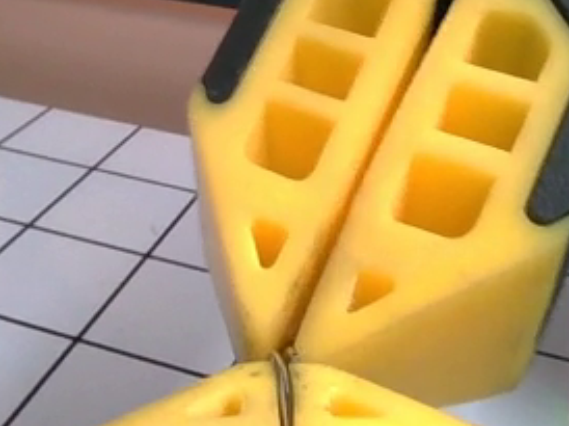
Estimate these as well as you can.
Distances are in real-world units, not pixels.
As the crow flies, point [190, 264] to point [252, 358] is 51 centimeters.
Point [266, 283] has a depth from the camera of 10 centimeters.
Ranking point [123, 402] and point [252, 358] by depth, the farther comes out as point [123, 402].
